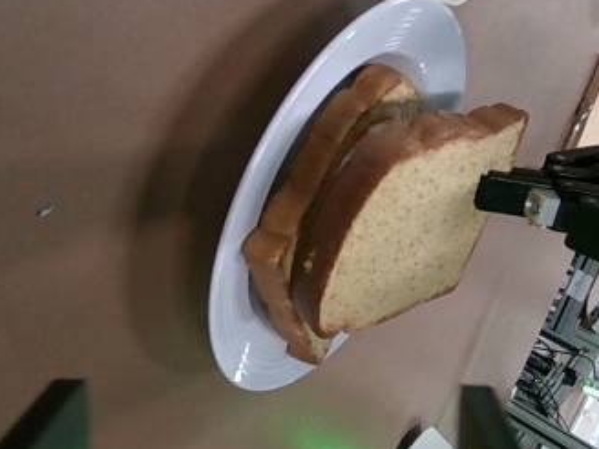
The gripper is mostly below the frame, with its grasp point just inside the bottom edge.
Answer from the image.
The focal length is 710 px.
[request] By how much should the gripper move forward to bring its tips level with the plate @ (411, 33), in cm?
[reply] 19.8
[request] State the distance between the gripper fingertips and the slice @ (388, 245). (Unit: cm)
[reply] 17.8
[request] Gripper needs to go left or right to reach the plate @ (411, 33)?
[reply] right
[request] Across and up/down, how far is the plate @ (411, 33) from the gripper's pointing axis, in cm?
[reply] right: 5.6 and up: 10.9
